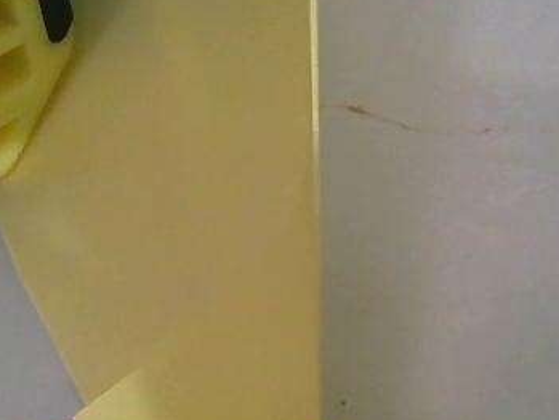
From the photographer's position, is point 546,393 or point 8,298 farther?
point 8,298

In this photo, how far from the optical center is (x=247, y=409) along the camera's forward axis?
0.111 meters

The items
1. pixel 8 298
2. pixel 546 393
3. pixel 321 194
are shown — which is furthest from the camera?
pixel 8 298

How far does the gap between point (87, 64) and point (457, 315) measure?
0.300 ft

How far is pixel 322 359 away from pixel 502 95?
2.15 inches

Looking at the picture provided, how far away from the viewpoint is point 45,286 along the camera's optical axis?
0.433 ft

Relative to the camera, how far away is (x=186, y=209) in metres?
0.122

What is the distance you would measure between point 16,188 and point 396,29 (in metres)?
0.086

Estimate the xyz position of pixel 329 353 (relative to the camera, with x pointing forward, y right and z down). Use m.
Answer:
(0.108, 0.009, 0.025)

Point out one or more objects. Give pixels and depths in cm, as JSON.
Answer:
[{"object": "sheet", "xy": [194, 188], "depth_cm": 12.3}]

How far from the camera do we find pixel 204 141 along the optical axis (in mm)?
124

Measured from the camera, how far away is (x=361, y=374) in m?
0.105

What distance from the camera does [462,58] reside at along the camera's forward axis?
0.361 ft

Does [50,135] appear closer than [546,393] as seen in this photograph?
No

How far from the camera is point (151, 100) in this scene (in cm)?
12.9

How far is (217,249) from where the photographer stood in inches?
4.69

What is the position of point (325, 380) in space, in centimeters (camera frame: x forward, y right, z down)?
(10.7, 0.8, 2.9)

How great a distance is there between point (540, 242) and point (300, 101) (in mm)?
52
